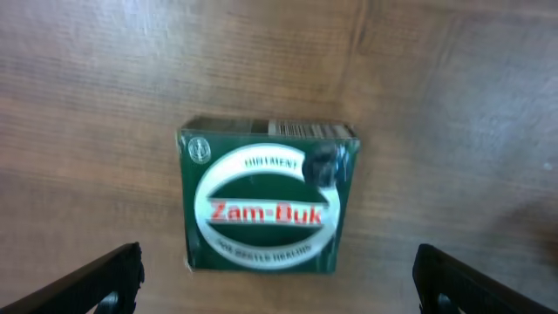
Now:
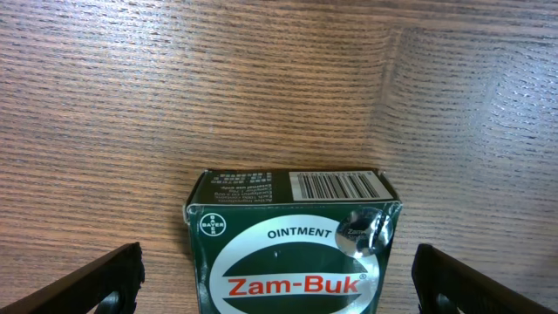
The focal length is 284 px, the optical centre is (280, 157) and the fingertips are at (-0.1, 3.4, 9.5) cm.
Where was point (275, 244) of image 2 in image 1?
[251, 172]
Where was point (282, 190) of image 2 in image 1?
[260, 127]
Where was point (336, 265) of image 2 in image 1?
[302, 195]
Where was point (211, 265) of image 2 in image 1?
[196, 186]
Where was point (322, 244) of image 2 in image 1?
[290, 176]
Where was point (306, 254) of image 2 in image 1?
[277, 182]
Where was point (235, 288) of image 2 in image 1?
[216, 210]
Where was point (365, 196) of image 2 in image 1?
[329, 136]
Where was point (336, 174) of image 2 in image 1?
[309, 123]
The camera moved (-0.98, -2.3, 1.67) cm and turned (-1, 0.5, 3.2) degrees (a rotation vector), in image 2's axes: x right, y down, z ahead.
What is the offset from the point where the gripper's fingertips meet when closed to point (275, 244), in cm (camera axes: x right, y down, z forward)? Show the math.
In image 1: (251, 172)
Lens distortion: small
Without the rotation = (251, 172) rotated by (1, -0.5, -3.2) degrees = (249, 169)
Disparity in y = 169 − 244 = -75 px
Pixels from centre = 169 − 157 = 12 px
Depth = (focal length × move down − pixels from centre × move ahead) ÷ disparity = (284 × (-2.3) − 12 × 1.67) ÷ (-75) = (-653.2 − 20.04) ÷ (-75) = -673.24 ÷ (-75) = 9.0 cm
Right of the camera = (x − centre x) × depth ÷ focal length = (275 − 280) × 9.0 ÷ 284 = -0.2 cm
Down from the camera = (y − centre y) × depth ÷ focal length = (244 − 157) × 9.0 ÷ 284 = 2.8 cm
From the fingertips = (right, down, depth) − fingertips = (-0.2, 2.8, 9.0) − (-0.1, 3.4, 9.5) = (-0.1, -0.6, -0.5) cm
Between the fingers? yes
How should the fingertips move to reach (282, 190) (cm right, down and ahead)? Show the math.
In image 1: (260, 127)
Lens distortion: small
Without the rotation = (260, 127) rotated by (1, -0.5, -3.2) degrees = (256, 123)
Disparity in y = 123 − 190 = -67 px
Pixels from centre = 123 − 157 = -34 px
Depth = (focal length × move down − pixels from centre × move ahead) ÷ disparity = (284 × (-2.3) − (-34) × 1.67) ÷ (-67) = (-653.2 − (-56.78)) ÷ (-67) = -596.42 ÷ (-67) = 8.9 cm
Right of the camera = (x − centre x) × depth ÷ focal length = (282 − 280) × 8.9 ÷ 284 = 0.1 cm
Down from the camera = (y − centre y) × depth ÷ focal length = (190 − 157) × 8.9 ÷ 284 = 1.0 cm
From the fingertips = (right, down, depth) − fingertips = (0.1, 1.0, 8.9) − (-0.1, 3.4, 9.5) = (0.2, -2.4, -0.6) cm
Between the fingers? no
